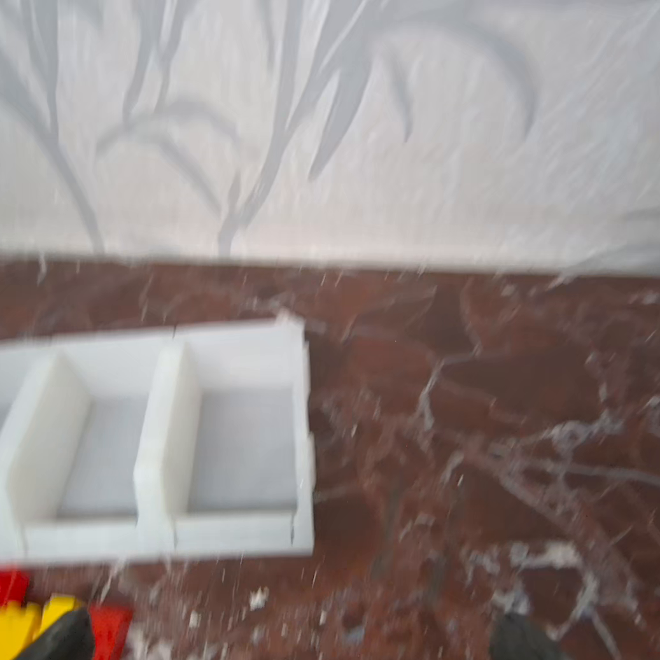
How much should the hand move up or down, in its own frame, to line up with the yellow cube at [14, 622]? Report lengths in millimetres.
192 millimetres down
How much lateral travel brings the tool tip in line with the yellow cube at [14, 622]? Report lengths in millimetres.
190 millimetres to the left
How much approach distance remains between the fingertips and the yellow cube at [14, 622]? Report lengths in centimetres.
14 centimetres
